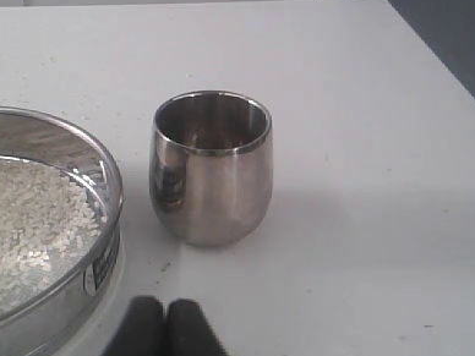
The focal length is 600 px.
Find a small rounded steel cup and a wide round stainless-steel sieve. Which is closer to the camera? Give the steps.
Small rounded steel cup: pixel (211, 168), depth ≈ 32.2 cm
Wide round stainless-steel sieve: pixel (18, 343), depth ≈ 27.9 cm
Comparison: 27.9 < 32.2
Closer to the camera: wide round stainless-steel sieve
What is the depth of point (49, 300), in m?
0.281
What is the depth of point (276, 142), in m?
0.460
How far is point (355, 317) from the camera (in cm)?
31.9
